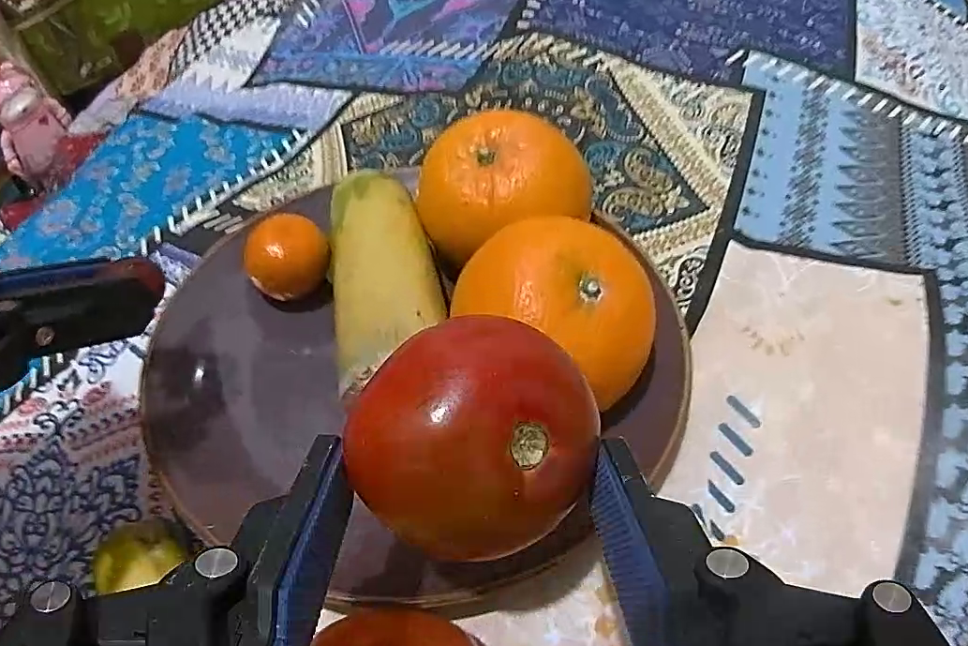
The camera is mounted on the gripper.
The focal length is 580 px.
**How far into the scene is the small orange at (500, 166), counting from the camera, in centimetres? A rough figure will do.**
20 cm.

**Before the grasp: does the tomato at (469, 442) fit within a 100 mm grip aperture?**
Yes.

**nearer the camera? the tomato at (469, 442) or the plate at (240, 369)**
The tomato.

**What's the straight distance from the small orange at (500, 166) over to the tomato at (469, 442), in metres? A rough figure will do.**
0.13 m.

